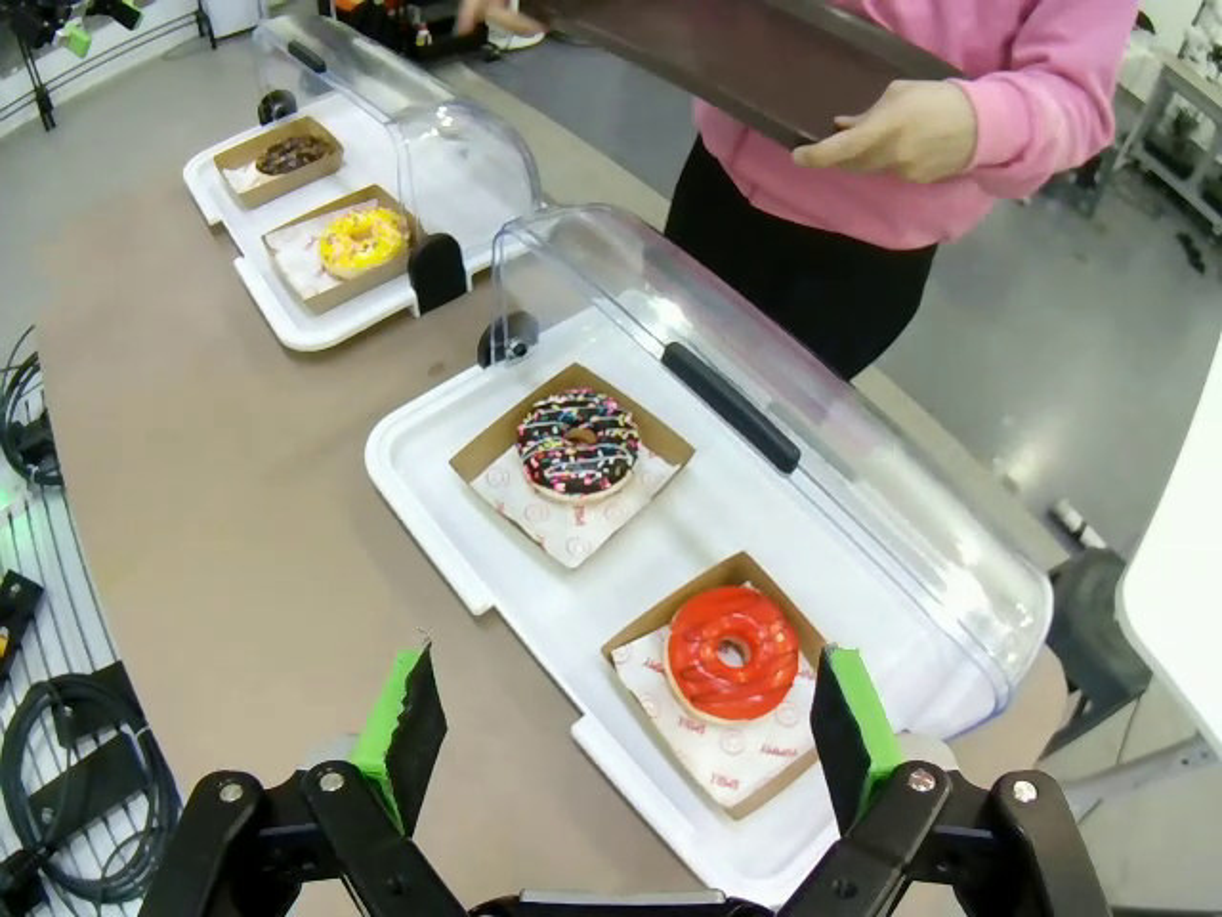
Is the dark sprinkled donut near x=579, y=440 thinner than 0.05 metres across? no
Which vertical direction in the frame gets the dark sprinkled donut near x=579, y=440 over to the red glazed donut near x=736, y=616? down
